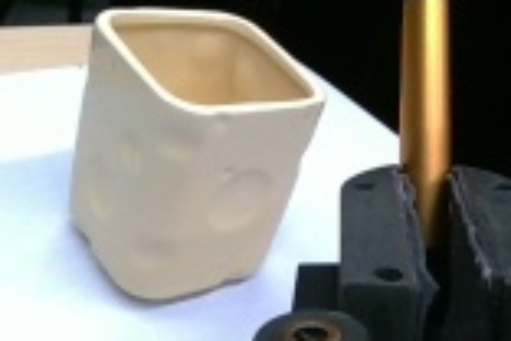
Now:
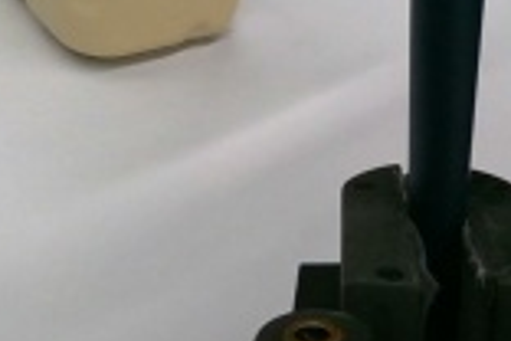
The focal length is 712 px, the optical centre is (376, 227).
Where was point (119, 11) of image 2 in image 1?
[172, 266]
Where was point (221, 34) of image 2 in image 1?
[251, 276]
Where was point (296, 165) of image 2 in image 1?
out of view
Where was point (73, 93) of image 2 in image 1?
[122, 331]
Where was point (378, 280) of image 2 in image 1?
on the gripper
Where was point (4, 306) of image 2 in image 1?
out of view
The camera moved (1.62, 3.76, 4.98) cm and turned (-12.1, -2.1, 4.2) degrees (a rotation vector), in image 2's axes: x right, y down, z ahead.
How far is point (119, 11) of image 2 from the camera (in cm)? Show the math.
Match in image 1: (172, 266)
Lens distortion: small
Corrected for the turn = (172, 266) rotated by (12.1, 2.1, -4.2) degrees = (196, 129)
Parallax in y = 129 - 11 = 118 px
Pixels from centre = 129 - 227 = -98 px
Depth = (focal length * move down - pixels from centre * move ahead) / parallax = (712 * 3.76 - (-98) * 4.98) / 118 = (2677.12 - (-488.04)) / 118 = 3165.16 / 118 = 26.8 cm
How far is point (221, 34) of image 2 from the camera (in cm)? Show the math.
Match in image 1: (251, 276)
Lens distortion: small
Corrected for the turn = (251, 276) rotated by (12.1, 2.1, -4.2) degrees = (275, 133)
Parallax in y = 133 - 34 = 99 px
Pixels from centre = 133 - 227 = -94 px
Depth = (focal length * move down - pixels from centre * move ahead) / parallax = (712 * 3.76 - (-94) * 4.98) / 99 = (2677.12 - (-468.12)) / 99 = 3145.24 / 99 = 31.8 cm
